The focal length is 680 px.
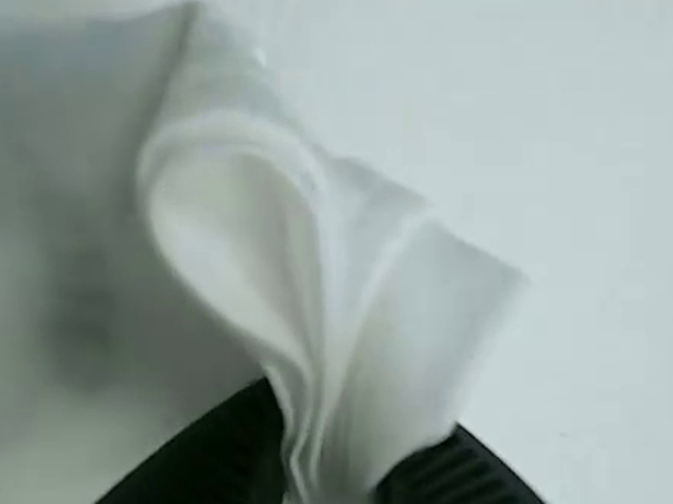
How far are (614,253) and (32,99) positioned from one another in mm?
151

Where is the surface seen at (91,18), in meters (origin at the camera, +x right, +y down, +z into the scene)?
(-0.056, -0.054, 0.165)

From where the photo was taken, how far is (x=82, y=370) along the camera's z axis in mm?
162

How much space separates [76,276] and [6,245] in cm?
1.7

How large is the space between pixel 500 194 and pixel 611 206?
3.2 centimetres

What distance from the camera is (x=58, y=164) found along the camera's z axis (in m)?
0.157

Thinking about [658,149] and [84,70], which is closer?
[84,70]

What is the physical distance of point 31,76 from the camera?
0.520ft

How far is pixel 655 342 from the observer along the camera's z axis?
0.189 metres

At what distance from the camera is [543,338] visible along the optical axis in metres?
0.186

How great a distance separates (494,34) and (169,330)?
113mm

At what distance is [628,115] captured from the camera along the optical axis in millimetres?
186

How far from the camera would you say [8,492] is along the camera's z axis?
0.161 metres

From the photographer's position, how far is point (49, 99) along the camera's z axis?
157 mm

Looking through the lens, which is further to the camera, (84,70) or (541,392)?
(541,392)

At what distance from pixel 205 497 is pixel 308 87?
11.1 centimetres

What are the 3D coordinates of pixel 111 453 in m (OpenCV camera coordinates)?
(-0.053, 0.048, 0.163)

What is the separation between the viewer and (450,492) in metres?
0.096

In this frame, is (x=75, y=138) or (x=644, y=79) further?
(x=644, y=79)

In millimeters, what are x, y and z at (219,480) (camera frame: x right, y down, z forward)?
(-17, 33, 99)

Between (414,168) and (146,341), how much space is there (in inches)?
3.15
